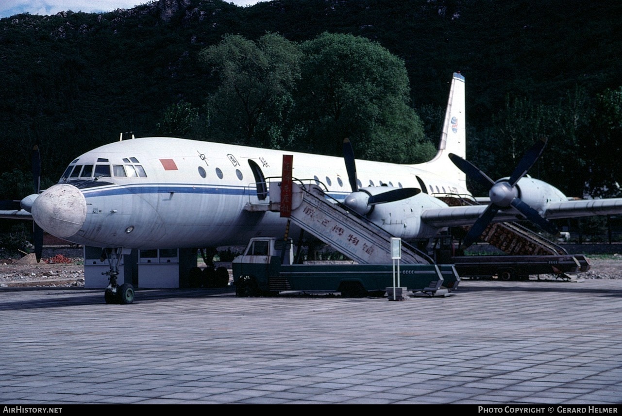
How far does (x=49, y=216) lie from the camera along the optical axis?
18672 millimetres

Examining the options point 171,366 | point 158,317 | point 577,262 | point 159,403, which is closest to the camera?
point 159,403

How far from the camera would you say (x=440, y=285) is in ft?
73.9

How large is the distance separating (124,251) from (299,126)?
50.3 m

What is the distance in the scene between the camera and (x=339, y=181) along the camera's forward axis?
29812 mm

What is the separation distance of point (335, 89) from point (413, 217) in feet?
133

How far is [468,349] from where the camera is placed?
11766mm

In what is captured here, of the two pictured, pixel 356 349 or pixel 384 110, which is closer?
pixel 356 349

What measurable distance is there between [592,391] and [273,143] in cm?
6295

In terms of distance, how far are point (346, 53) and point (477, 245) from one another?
2111 cm

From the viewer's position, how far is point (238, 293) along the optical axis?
24953 mm

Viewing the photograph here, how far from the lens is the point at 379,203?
2583 centimetres

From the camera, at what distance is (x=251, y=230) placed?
85.5 feet

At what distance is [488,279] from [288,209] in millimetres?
14033

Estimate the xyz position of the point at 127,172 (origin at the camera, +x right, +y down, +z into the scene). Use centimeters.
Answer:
(-551, -108, 2127)

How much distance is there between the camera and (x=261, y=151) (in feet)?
90.5

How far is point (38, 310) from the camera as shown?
2064cm

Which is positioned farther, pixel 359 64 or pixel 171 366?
pixel 359 64

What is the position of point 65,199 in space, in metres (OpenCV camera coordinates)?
(-6.59, -0.22, 18.95)

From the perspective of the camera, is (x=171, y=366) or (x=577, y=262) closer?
(x=171, y=366)

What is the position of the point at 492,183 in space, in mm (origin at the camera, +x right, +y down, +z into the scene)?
(6694, -895, 26047)

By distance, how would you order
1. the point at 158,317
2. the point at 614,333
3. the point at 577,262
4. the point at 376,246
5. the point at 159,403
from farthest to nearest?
the point at 577,262
the point at 376,246
the point at 158,317
the point at 614,333
the point at 159,403

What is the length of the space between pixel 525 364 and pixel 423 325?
5123 mm
